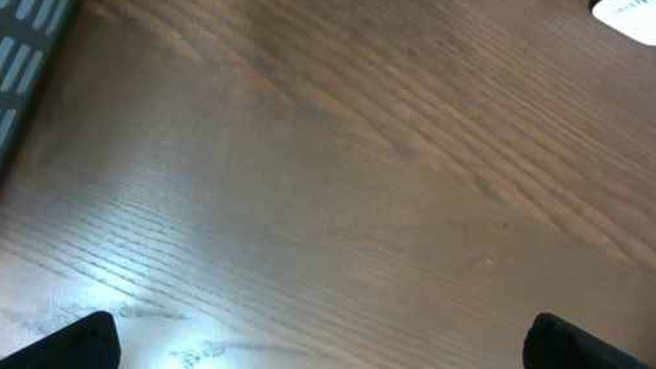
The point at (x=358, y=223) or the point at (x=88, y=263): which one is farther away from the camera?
The point at (x=358, y=223).
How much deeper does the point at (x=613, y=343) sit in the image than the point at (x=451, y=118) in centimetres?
7.9 centimeters.
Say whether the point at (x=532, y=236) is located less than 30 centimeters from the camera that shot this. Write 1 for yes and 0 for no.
0
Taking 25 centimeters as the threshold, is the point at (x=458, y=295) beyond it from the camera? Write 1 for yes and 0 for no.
1
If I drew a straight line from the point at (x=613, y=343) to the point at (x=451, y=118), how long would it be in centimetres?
30.1 centimeters.
